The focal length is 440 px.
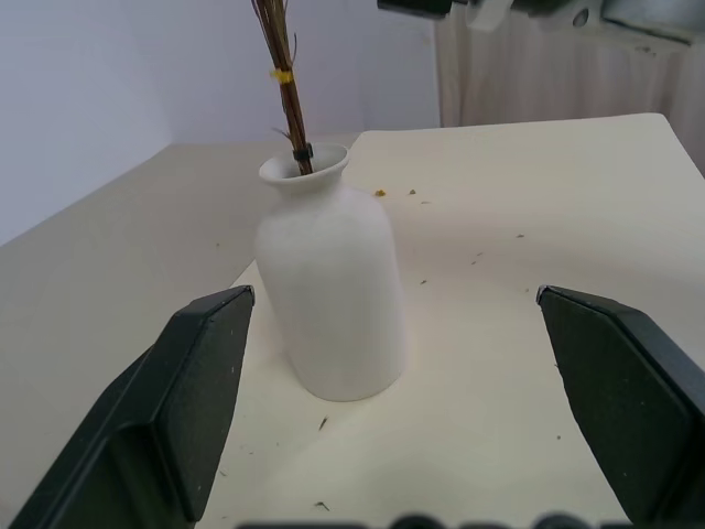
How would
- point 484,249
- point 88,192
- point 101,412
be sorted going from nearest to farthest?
point 101,412
point 484,249
point 88,192

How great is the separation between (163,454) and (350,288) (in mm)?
165

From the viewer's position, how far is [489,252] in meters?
0.362

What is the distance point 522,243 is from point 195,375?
1.126 feet

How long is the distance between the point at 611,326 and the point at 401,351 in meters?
0.203

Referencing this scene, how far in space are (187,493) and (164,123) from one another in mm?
860

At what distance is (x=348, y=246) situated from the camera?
0.708ft

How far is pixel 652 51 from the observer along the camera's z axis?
192 millimetres

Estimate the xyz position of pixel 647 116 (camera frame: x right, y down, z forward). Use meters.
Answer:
(0.378, -0.194, 0.547)

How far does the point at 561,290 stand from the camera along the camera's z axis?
0.313ft

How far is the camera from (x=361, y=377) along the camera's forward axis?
25.3 centimetres

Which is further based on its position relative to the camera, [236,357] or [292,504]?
[292,504]

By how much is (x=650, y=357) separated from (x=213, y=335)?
0.237 ft

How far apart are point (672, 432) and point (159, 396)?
7.4cm

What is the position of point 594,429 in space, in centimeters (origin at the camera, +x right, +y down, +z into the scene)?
(4.6, 3.1, 8.1)

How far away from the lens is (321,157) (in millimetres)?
226

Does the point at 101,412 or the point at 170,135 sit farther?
the point at 170,135

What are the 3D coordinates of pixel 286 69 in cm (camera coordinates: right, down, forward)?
(-2.7, -8.0, 17.5)

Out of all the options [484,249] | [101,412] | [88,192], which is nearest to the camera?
[101,412]

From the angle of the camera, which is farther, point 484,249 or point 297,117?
point 484,249

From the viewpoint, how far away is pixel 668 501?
0.063 m

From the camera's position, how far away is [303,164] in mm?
215

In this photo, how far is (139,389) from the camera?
63 millimetres
